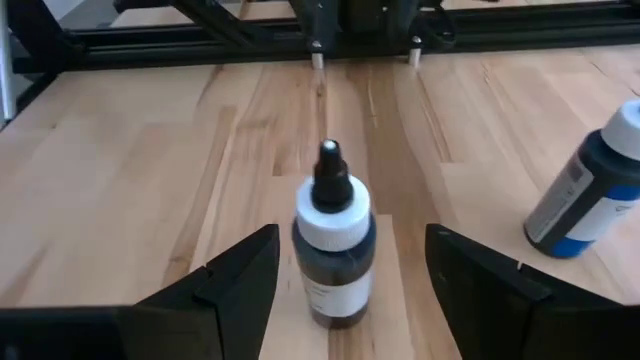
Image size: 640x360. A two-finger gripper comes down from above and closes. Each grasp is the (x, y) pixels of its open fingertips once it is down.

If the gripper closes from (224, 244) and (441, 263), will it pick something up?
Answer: No

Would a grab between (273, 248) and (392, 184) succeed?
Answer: Yes

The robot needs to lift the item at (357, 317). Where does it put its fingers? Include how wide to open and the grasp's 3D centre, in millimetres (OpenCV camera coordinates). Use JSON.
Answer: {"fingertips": [[267, 220], [400, 213]], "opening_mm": 48, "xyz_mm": [3, 13, 117]}

